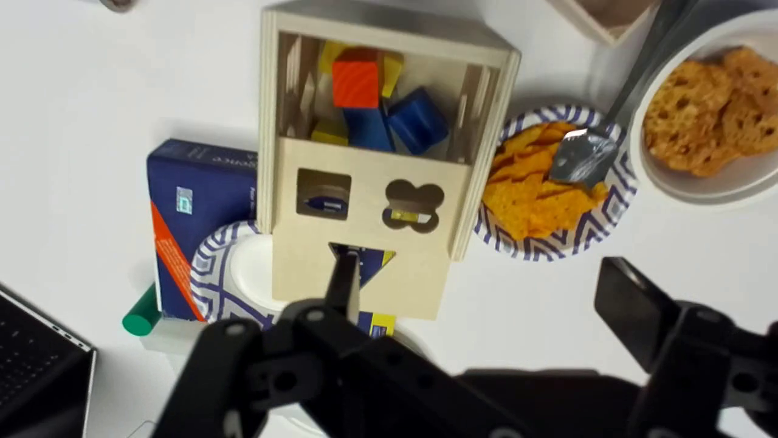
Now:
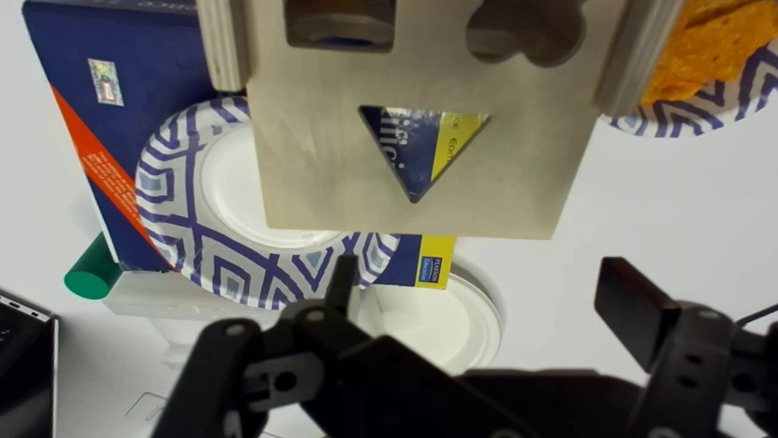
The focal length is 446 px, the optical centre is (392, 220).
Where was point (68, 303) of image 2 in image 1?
[114, 338]
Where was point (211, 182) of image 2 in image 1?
[237, 263]
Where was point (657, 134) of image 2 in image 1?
[524, 258]
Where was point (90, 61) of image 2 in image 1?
[178, 188]
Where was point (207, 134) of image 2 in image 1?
[242, 238]
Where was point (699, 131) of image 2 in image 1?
[550, 259]
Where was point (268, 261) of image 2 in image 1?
[266, 319]
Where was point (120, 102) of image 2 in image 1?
[190, 212]
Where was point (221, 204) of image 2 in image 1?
[241, 279]
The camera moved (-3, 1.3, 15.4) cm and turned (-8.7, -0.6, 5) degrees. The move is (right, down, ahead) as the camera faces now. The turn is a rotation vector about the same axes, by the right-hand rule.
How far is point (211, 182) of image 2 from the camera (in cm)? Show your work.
In image 1: (237, 263)
Lens distortion: small
With the camera's turn undone = (237, 263) rotated by (8.7, 0.6, -5) degrees = (244, 208)
Disparity in x = 244 - 211 = 33 px
Pixels from centre = 244 - 392 = -148 px
Depth = (focal length * move right - pixels from centre * move ahead) / disparity = (446 * (-3) - (-148) * 15.4) / 33 = (-1338 - (-2279.2)) / 33 = 941.2 / 33 = 28.5 cm
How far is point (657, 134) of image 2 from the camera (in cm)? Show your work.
In image 1: (524, 258)
Lens distortion: small
With the camera's turn undone = (524, 258) rotated by (8.7, 0.6, -5) degrees = (529, 178)
Disparity in x = 529 - 657 = -128 px
Pixels from centre = 529 - 392 = 137 px
Depth = (focal length * move right - pixels from centre * move ahead) / disparity = (446 * (-3) - 137 * 15.4) / (-128) = (-1338 - 2109.8) / (-128) = -3447.8 / (-128) = 26.9 cm
